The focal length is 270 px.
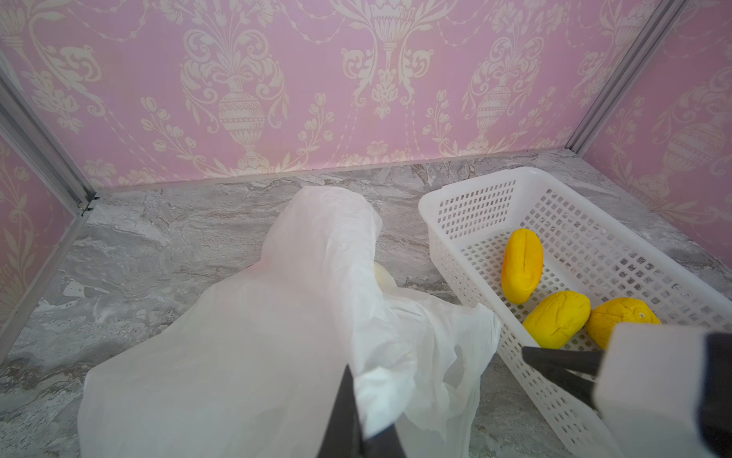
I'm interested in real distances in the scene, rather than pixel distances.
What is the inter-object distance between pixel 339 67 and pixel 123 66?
13.57 inches

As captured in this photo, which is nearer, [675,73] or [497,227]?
[497,227]

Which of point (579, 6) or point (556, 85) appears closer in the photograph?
point (579, 6)

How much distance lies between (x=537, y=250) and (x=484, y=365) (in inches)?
8.88

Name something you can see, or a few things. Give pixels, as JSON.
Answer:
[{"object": "plastic bag", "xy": [251, 339]}]

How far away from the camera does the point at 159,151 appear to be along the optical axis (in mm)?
509

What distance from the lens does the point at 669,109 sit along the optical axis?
23.51 inches

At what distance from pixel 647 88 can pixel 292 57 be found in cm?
80.2

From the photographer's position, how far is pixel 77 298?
0.36 m

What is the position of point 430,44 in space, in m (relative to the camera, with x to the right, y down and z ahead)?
(0.123, -0.328, 0.502)

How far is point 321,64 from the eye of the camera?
47.8 cm

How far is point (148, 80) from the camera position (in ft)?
1.41

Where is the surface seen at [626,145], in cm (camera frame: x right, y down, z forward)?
(65.9, -19.7, 68.1)

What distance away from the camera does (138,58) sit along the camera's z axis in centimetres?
40.8

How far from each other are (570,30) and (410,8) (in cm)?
36.3

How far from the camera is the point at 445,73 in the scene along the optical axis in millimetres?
548

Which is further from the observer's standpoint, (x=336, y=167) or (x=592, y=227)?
(x=336, y=167)

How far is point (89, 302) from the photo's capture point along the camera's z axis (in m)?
0.36
